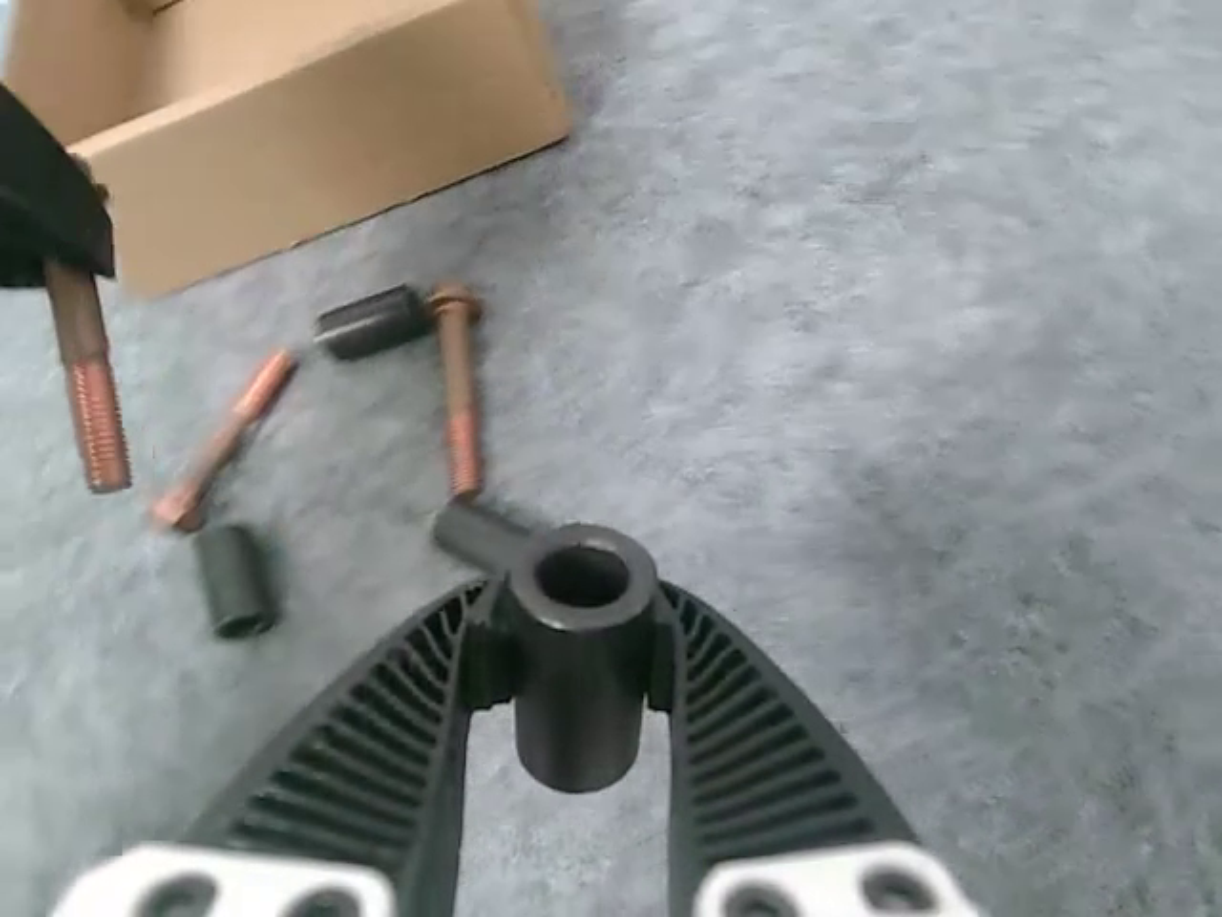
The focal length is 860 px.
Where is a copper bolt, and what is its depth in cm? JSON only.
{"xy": [180, 511], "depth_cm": 27.7}
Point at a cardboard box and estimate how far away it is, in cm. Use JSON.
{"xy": [243, 128], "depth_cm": 28.1}
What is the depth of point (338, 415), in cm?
29.4
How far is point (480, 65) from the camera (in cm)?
28.2
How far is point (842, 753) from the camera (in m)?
0.09
